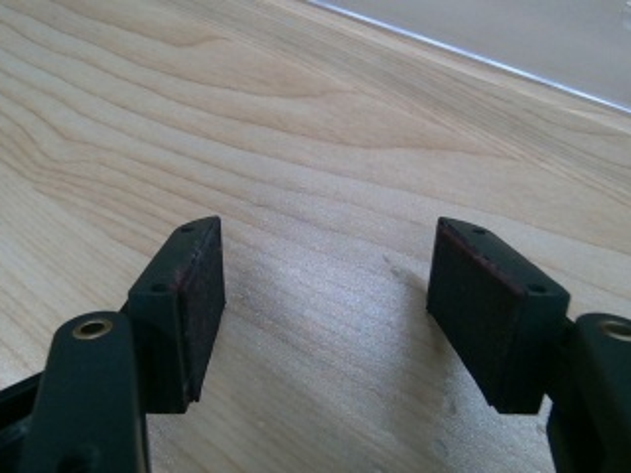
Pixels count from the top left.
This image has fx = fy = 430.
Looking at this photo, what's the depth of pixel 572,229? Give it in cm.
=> About 12.3 cm
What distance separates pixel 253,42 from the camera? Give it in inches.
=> About 6.1 in
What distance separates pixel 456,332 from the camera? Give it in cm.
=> About 8.8 cm
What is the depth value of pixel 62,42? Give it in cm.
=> About 15.3 cm
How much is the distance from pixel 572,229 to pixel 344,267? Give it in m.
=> About 0.066 m
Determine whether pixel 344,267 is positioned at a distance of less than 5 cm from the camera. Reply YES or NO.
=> NO
